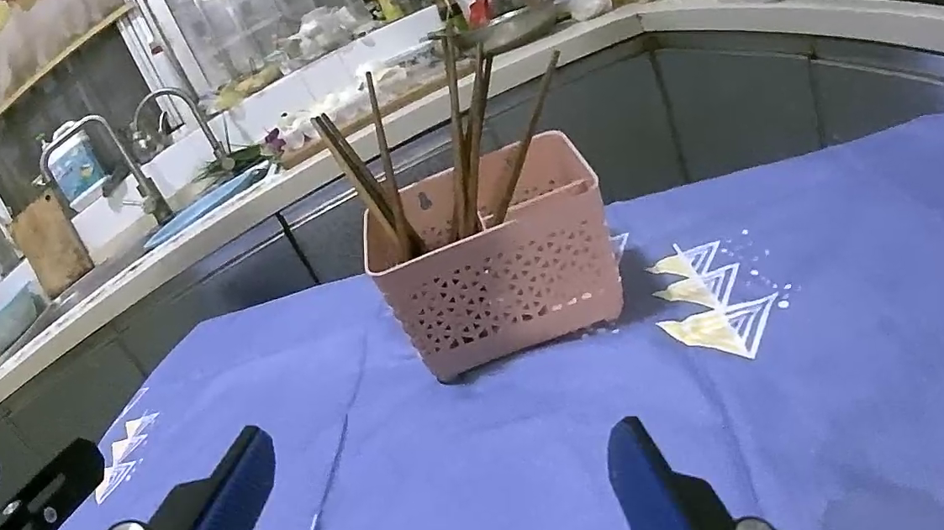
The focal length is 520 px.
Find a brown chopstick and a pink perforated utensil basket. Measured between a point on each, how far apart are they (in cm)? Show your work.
Brown chopstick: pixel (395, 203), depth ≈ 39.1 cm
Pink perforated utensil basket: pixel (535, 279), depth ≈ 34.0 cm
Offset in the image plane ≈ 11.5 cm
Depth offset = 39.1 − 34.0 = 5.1 cm
Distance = √(offset in the image plane² + depth offset²) = √(11.5² + 5.1²) = 12.6 cm
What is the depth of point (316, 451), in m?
0.378
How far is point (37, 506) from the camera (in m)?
0.113
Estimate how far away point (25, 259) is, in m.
1.140
